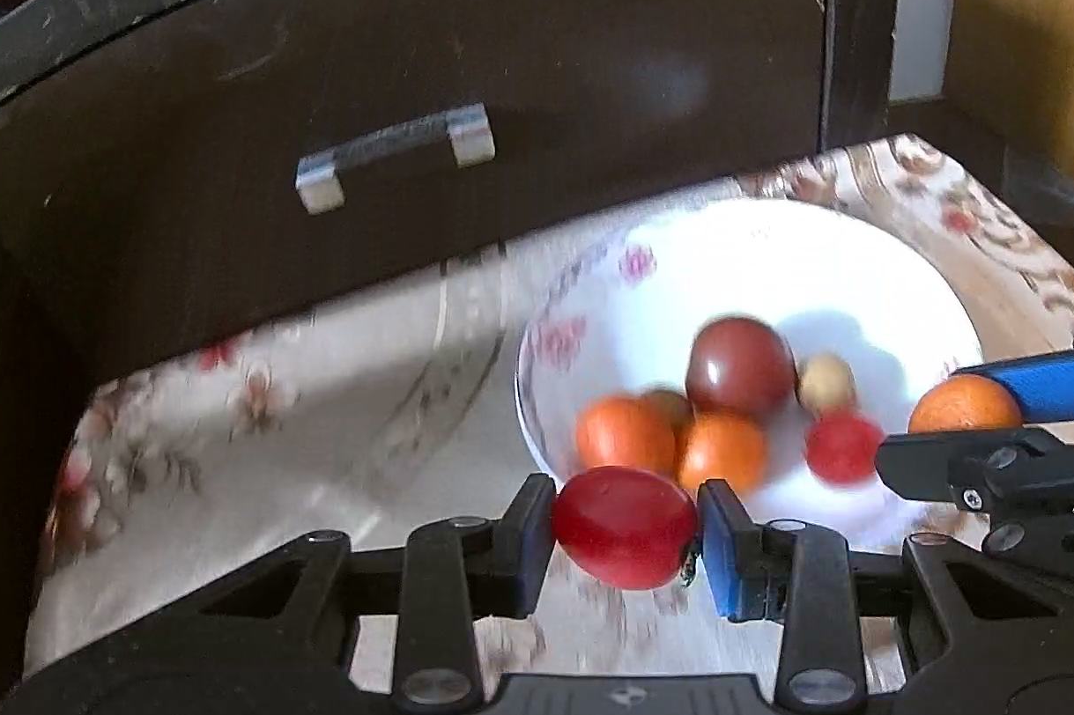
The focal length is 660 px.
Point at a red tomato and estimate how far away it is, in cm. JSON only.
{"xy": [624, 525], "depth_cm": 13.8}
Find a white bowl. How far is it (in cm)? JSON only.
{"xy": [834, 282], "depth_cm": 29.4}
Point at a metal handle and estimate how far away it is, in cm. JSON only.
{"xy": [462, 127], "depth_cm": 27.2}
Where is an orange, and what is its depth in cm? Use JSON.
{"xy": [966, 401], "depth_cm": 15.0}
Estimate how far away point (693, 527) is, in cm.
14.3
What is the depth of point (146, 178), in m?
0.241
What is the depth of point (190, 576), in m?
0.229
